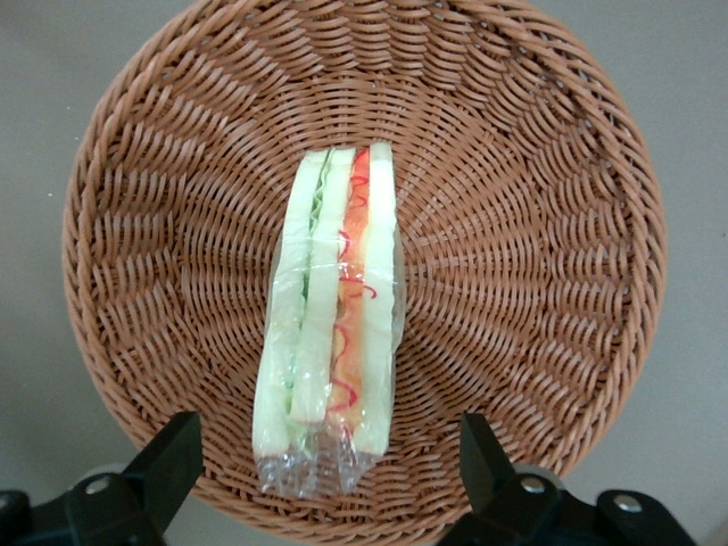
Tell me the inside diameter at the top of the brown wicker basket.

About 27.4 cm

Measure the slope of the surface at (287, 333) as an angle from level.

About 42°

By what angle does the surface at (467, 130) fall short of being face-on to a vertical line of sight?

About 6°

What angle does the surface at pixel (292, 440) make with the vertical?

About 71°

